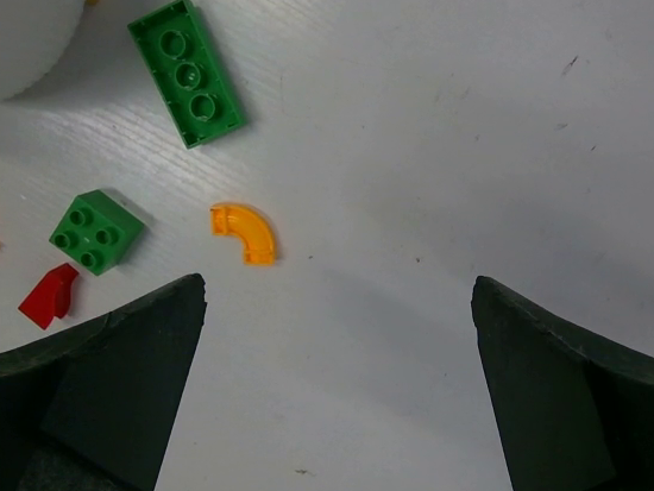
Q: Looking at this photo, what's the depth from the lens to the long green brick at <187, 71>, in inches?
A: Approx. 9.1 in.
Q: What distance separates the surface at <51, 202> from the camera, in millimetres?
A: Approx. 265 mm.
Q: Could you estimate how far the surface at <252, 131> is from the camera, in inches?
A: Approx. 9.5 in.
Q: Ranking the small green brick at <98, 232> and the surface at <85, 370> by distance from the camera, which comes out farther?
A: The small green brick at <98, 232>.
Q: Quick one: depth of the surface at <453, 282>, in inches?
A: Approx. 10.0 in.
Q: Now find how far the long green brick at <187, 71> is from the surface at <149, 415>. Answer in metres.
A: Approx. 0.173 m.
